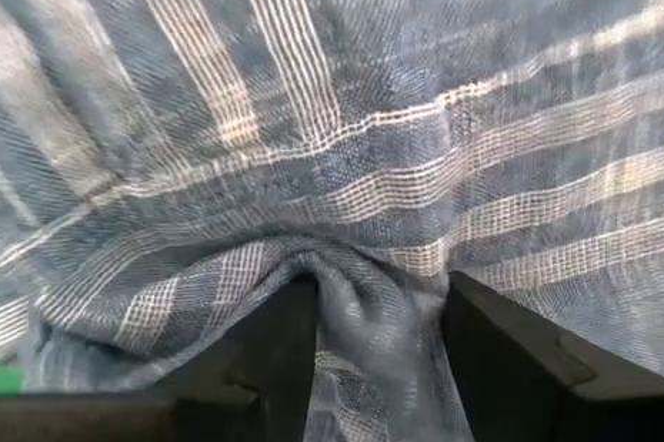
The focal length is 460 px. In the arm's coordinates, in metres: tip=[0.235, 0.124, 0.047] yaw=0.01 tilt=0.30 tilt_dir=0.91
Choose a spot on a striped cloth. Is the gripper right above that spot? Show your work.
Striped cloth: pixel (359, 273)
Spot straight below the gripper: (380, 300)
Error right in the image ≈ -0.007 m
Error up in the image ≈ 0.008 m
Image right, in the arm's axes = (cos(yaw), sin(yaw)) = (cos(0.01), sin(0.01)) = (1.000, 0.010)
Image up, in the arm's axes = (-sin(yaw), cos(yaw)) = (-0.010, 1.000)
Move = error right × image right + error up × image up = -0.007 × (1.000, 0.010) + 0.008 × (-0.010, 1.000) = (-0.007, 0.008) m
Goal = tip + move = (0.235, 0.124) + (-0.007, 0.008) = (0.228, 0.132) m
Length of the move = √((-0.007)² + 0.008²) = 0.011 m
Lined up (within 0.02 m)? 0.011 < 0.02, so yes
